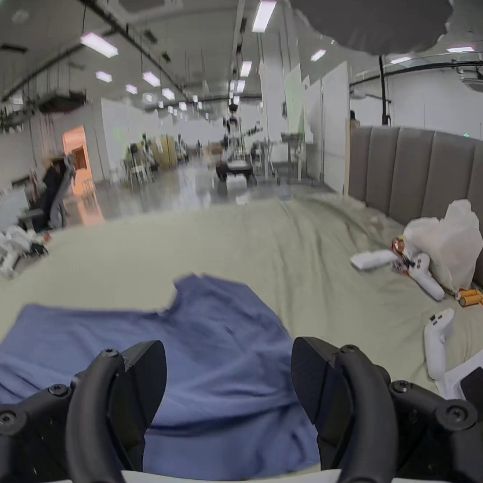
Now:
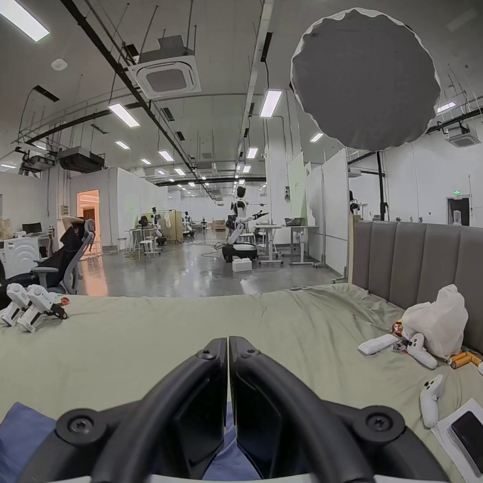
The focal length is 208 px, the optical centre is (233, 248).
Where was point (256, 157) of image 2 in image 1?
[250, 73]
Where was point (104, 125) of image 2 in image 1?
[80, 60]
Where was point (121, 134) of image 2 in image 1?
[100, 65]
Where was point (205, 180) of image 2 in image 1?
[198, 102]
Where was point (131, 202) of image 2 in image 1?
[120, 133]
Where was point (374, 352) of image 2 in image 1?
[370, 268]
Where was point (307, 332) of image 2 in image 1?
[292, 239]
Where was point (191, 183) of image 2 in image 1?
[182, 106]
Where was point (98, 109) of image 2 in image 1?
[71, 45]
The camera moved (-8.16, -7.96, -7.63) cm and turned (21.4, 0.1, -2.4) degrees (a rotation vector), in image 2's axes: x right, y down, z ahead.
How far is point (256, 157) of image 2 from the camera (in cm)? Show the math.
Same point in image 1: (250, 73)
Lens distortion: too large to triangulate
Depth by eye ≈ 704.0 cm
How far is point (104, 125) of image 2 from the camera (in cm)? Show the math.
Same point in image 1: (80, 60)
Lens distortion: too large to triangulate
Depth by eye ≈ 536.8 cm
